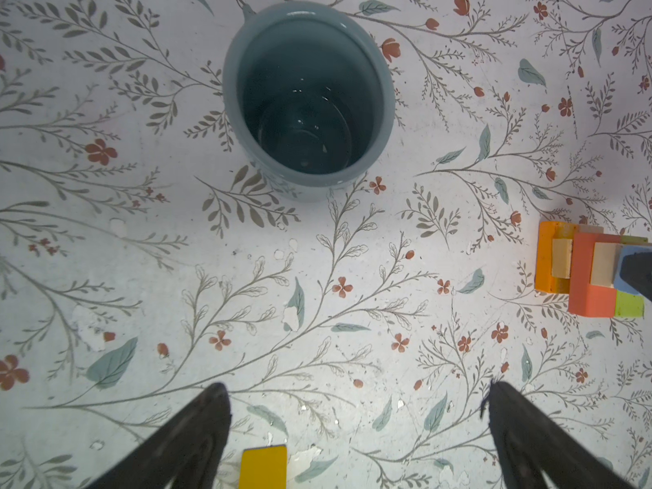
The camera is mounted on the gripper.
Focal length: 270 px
<question>As the camera sees it, on which side, right or left, is the yellow wood block located at (560, 245) free to be touched without a sideways swipe also catching the teal cup?
Options: left | right</question>
<answer>right</answer>
<question>Of the two sideways gaps around the yellow wood block located at (560, 245), is the gap to the left border the larger one?
Options: no | yes</question>
<answer>yes</answer>
